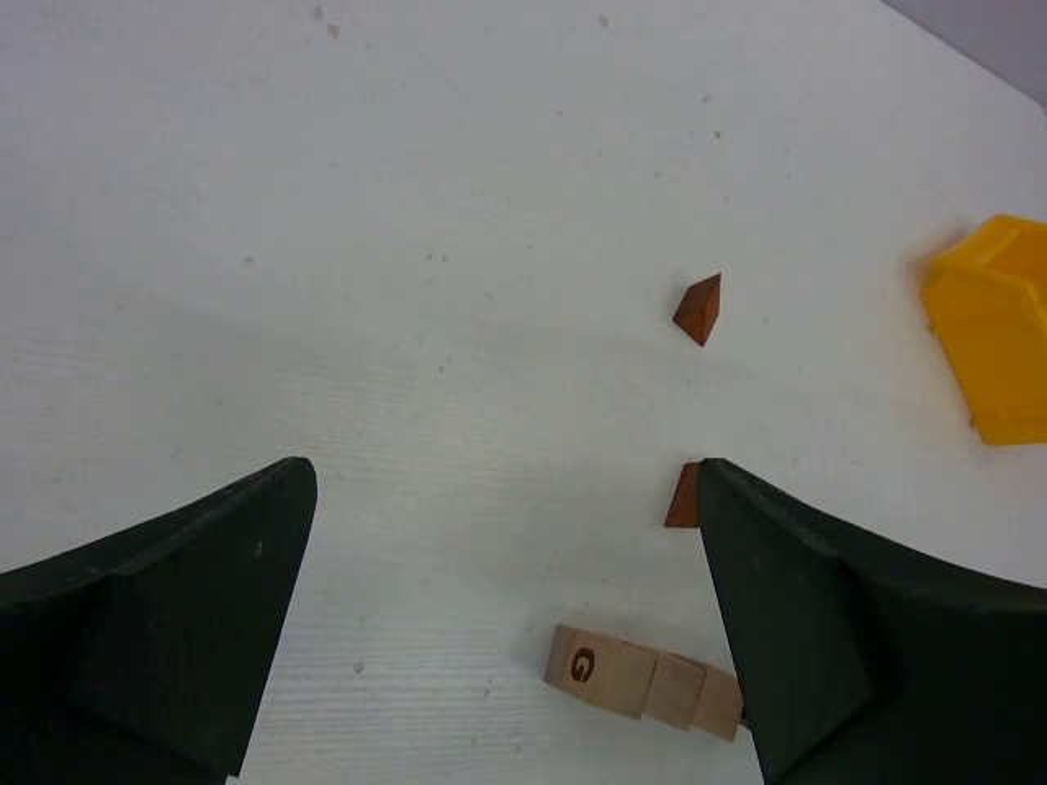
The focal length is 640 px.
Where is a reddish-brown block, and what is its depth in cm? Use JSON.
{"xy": [699, 306], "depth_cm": 40.4}
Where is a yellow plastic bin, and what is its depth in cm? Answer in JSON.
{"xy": [987, 285], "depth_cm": 50.0}
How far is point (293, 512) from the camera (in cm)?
13.9
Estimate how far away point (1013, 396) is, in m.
0.519
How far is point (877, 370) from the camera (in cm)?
50.1
